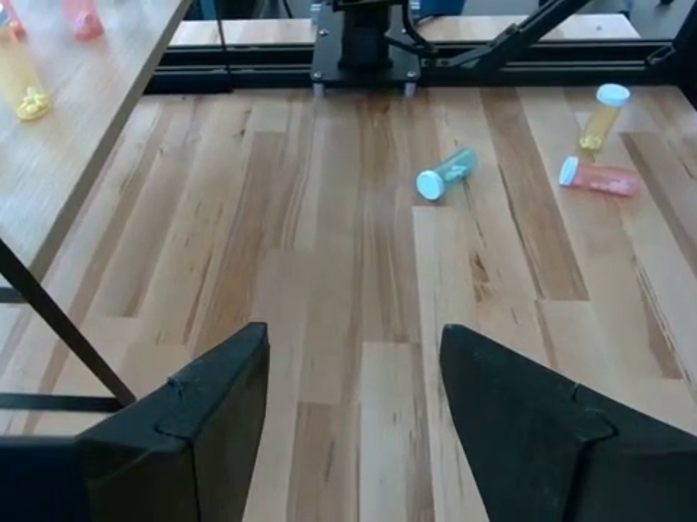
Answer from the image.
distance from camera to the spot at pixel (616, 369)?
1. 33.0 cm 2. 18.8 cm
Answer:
1
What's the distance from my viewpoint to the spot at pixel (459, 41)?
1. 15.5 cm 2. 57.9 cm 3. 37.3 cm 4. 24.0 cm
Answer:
2
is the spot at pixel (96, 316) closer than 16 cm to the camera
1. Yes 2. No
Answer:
2
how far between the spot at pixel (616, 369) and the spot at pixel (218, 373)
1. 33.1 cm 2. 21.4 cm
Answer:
1
